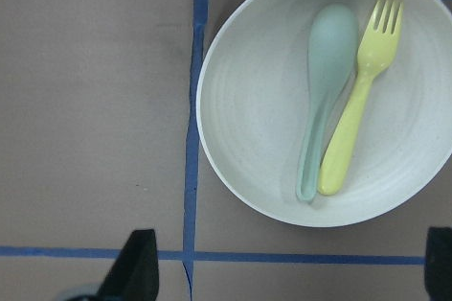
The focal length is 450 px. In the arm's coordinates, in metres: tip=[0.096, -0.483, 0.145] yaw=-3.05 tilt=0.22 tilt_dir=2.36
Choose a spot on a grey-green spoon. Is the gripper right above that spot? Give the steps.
Grey-green spoon: pixel (332, 40)
Where the gripper would land: (243, 91)
Gap right in the image: about 0.064 m
Gap up in the image: about 0.037 m
Image right, in the arm's axes = (cos(yaw), sin(yaw)) = (cos(-3.05), sin(-3.05)) = (-0.996, -0.091)
Image up, in the arm's axes = (-sin(yaw), cos(yaw)) = (0.091, -0.996)
Move = gap right * image right + gap up * image up = 0.064 * (-0.996, -0.091) + 0.037 * (0.091, -0.996) = (-0.060, -0.043) m
Target = tip + move = (0.096, -0.483) + (-0.060, -0.043) = (0.036, -0.526) m
Length of the move = sqrt((-0.060)^2 + (-0.043)^2) = 0.074 m
Lined up (within 0.02 m)? 0.074 >= 0.02, so no
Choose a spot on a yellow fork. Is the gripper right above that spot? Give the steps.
Yellow fork: pixel (381, 35)
Where the gripper would land: (243, 91)
Gap right in the image: about 0.096 m
Gap up in the image: about 0.040 m
Image right, in the arm's axes = (cos(yaw), sin(yaw)) = (cos(-3.05), sin(-3.05)) = (-0.996, -0.091)
Image up, in the arm's axes = (-sin(yaw), cos(yaw)) = (0.091, -0.996)
Move = gap right * image right + gap up * image up = 0.096 * (-0.996, -0.091) + 0.040 * (0.091, -0.996) = (-0.092, -0.049) m
Target = tip + move = (0.096, -0.483) + (-0.092, -0.049) = (0.004, -0.532) m
Length of the move = sqrt((-0.092)^2 + (-0.049)^2) = 0.104 m
Lined up (within 0.02 m)? 0.104 >= 0.02, so no
